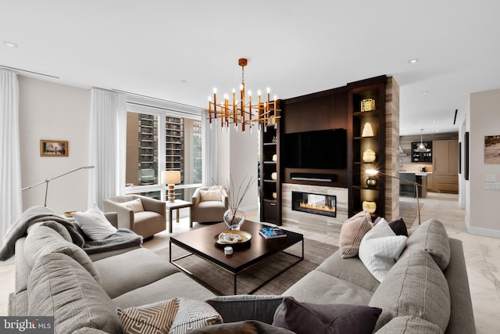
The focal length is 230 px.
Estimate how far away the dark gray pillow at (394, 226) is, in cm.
207.5
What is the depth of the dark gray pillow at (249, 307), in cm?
93.1
